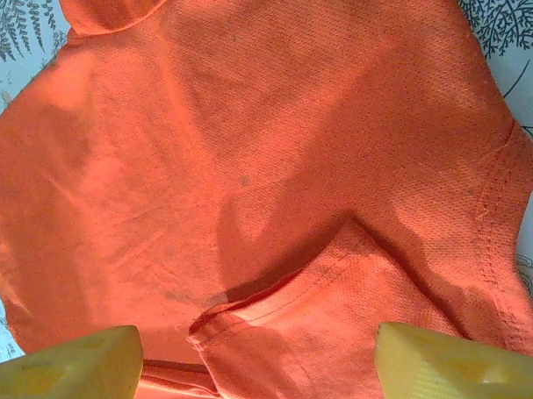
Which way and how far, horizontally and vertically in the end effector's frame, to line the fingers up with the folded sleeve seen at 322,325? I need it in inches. It's 1.5 inches right and 2.8 inches down in the gripper's frame.
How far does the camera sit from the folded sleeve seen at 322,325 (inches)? Depth: 7.7 inches.
